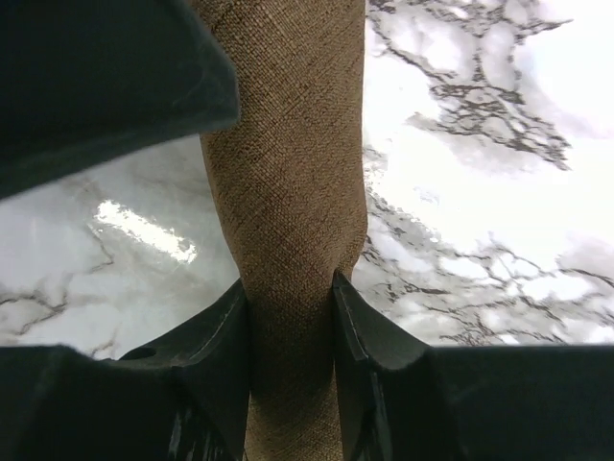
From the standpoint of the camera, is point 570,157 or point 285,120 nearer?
point 285,120

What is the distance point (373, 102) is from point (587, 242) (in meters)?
0.118

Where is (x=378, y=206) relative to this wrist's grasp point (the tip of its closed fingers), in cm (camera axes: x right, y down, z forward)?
(3.4, -3.0, 0.6)

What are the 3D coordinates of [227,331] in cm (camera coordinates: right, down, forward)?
(-1.9, 2.3, 8.9)

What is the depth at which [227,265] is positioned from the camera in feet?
0.504

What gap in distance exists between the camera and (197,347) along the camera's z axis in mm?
79

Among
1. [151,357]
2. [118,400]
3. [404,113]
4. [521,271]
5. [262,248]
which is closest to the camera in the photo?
[118,400]

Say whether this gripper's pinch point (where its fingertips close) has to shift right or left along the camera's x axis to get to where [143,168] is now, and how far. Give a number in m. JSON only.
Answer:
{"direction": "left", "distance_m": 0.057}

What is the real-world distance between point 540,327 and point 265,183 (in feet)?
0.496

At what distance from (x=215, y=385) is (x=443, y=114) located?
0.130m

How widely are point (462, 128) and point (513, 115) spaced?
22mm

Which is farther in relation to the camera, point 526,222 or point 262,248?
point 526,222

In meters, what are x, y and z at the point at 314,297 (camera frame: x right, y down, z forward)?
(0.001, 0.021, 0.122)

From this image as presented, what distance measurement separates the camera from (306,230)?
119mm

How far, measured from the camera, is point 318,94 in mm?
111

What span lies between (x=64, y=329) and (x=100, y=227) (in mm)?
46

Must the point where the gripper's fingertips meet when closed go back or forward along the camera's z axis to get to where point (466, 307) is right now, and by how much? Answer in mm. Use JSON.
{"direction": "forward", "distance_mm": 21}

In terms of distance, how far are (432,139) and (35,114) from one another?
13.5 centimetres

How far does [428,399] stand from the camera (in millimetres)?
36

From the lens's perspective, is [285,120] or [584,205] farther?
[584,205]

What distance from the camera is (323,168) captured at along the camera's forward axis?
0.119m

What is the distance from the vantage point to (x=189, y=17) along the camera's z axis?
6.6cm

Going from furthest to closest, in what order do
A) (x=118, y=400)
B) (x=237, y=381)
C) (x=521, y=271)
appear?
1. (x=521, y=271)
2. (x=237, y=381)
3. (x=118, y=400)

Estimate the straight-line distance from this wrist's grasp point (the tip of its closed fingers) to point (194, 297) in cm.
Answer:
4.2

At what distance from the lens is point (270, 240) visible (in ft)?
0.381

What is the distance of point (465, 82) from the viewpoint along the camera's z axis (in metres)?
0.148

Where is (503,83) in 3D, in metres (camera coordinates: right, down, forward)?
(0.077, -0.060, 0.149)
